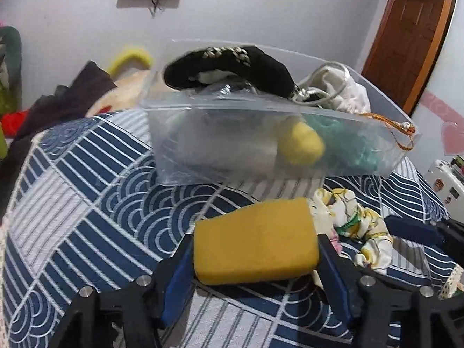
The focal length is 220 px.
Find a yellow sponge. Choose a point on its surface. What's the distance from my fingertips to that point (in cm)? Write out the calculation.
Where the fingertips would meet: pixel (256, 240), depth ≈ 13.1 cm
Yellow sponge: pixel (266, 241), depth ≈ 10.6 cm
Ahead = object depth − fingertip depth = 10.6 − 13.1 = -2.5 cm
Right of the fingertips ≈ 0.5 cm
Down from the fingertips ≈ -0.6 cm
Straight-line distance = √(ahead² + right² + down²) = √((-2.5)² + 0.5² + (-0.6)²) = 2.6 cm
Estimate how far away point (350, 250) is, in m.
0.151
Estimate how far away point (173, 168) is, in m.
0.140
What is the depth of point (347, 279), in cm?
7.6
